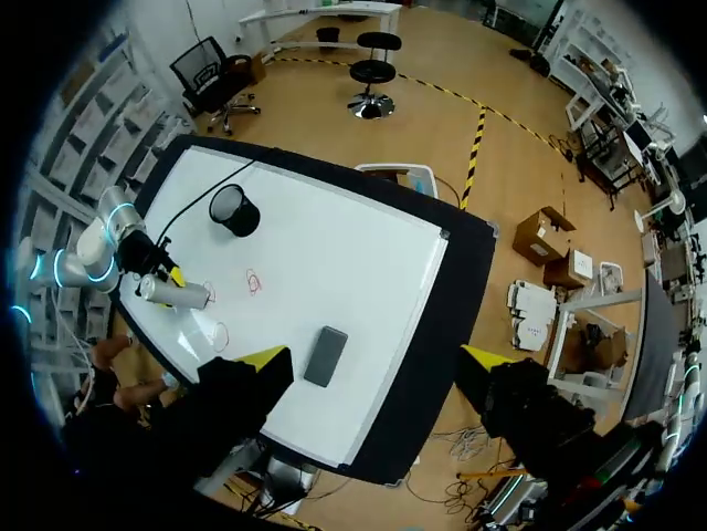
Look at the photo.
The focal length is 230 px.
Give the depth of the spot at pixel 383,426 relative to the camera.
The camera depth at the spot at pixel 383,426 is 39.9 cm.
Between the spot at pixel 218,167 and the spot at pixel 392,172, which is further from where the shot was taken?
Given the spot at pixel 392,172 and the spot at pixel 218,167, the farther one from the lens is the spot at pixel 392,172.
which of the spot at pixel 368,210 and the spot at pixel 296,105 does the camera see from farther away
Of the spot at pixel 368,210 and the spot at pixel 296,105, the more remote from the camera is the spot at pixel 296,105.
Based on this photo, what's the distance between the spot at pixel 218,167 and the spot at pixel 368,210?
The spot at pixel 218,167 and the spot at pixel 368,210 sit about 46.8 cm from each other.
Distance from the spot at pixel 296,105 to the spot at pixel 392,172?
A string stretched from the spot at pixel 392,172 to the spot at pixel 296,105 would measure 122.9 cm.
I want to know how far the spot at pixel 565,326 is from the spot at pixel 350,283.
A string stretched from the spot at pixel 565,326 to the spot at pixel 350,283 would measure 147.2 cm.
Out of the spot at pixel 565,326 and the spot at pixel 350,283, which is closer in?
Comparing how far the spot at pixel 565,326 and the spot at pixel 350,283 are from the camera, the nearer is the spot at pixel 350,283.
